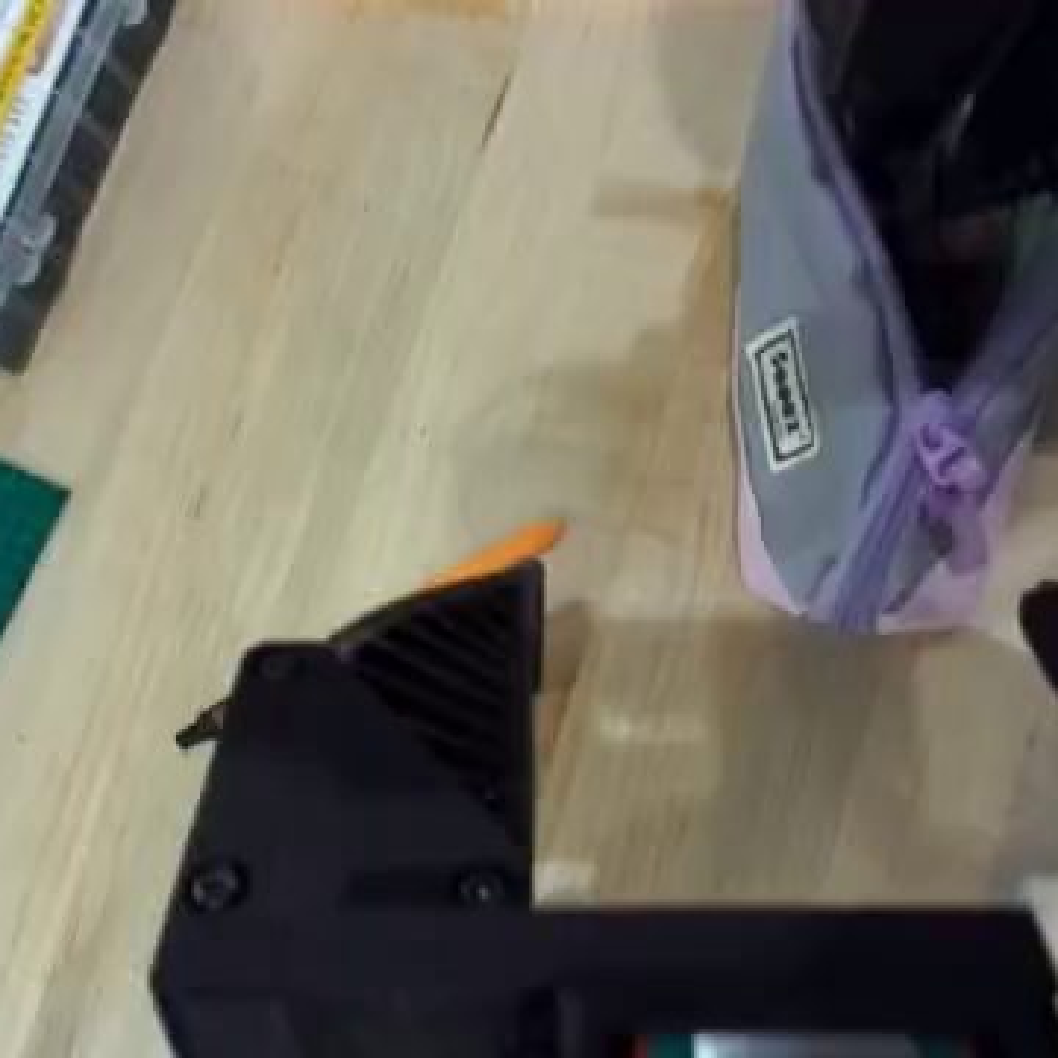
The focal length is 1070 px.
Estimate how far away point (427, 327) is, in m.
0.378
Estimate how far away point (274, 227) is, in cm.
39.3
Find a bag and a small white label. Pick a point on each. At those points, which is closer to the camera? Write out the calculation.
Bag: at (883, 456), depth ≈ 27.0 cm
Small white label: at (777, 368), depth ≈ 30.7 cm
Compare the depths: 27.0 < 30.7
Closer to the camera: bag
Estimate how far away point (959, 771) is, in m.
0.328
